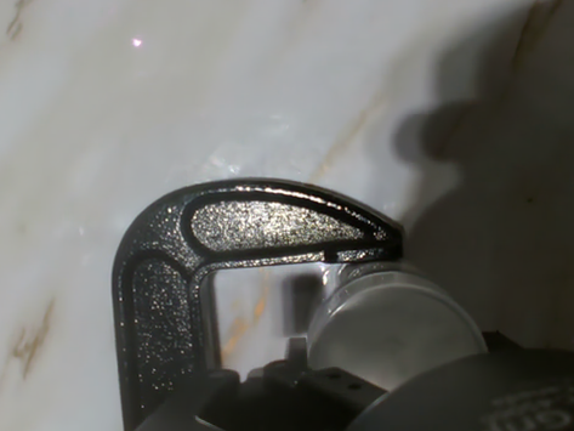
Say the depth of the lid at pixel (390, 325). Give it in cm. Tell me briefly.
Answer:
Maybe 19.8 cm.
What is the distance between the lid at pixel (390, 325) and point (262, 277), measured point to point (cm)? Tell me briefly.
Answer:
9.0 cm
What's the depth to point (479, 123) (cm)? Tell me briefly.
Answer:
Maybe 26.4 cm.
What is the Euclidean distance between point (487, 277) and point (479, 123) (cm)? Tell me briefly.
Answer:
~7.5 cm
What depth would a depth sensor at the camera report for point (306, 103) (cm)? Tell me briefly.
Answer:
26.7 cm or so.
Give the depth of point (23, 298) relative to the camera. Give it in cm. Tell me briefly.
Answer:
Somewhere near 28.0 cm.
